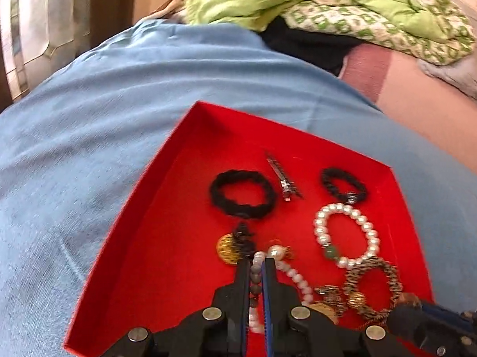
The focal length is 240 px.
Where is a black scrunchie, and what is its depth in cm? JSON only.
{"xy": [243, 211], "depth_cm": 18.0}
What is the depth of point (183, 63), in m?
0.324
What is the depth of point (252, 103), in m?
0.313
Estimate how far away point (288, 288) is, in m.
0.096
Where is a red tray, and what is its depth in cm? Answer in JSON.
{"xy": [157, 269], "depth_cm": 14.2}
